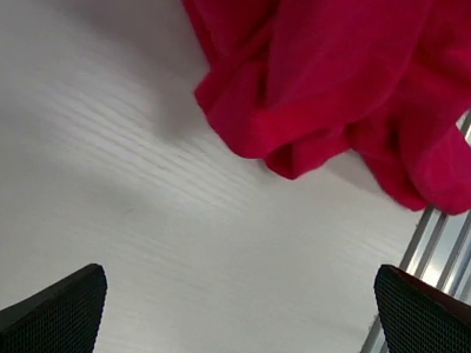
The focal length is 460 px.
Q: I need the approach-axis distance from the fingertips to the crimson cloth at <359, 42>. [millimetres]
A: 96
Q: Gripper needs to go left or right to reach the crimson cloth at <359, 42>?
A: right
